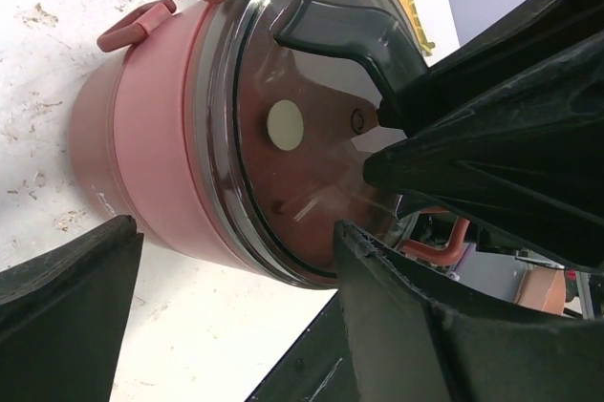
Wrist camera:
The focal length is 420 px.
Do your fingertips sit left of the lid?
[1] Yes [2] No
[1] Yes
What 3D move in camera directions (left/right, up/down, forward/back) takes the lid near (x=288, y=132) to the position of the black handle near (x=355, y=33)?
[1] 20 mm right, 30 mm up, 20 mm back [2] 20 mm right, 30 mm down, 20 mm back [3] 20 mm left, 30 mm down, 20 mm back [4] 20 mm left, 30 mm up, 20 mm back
[1] 20 mm right, 30 mm up, 20 mm back
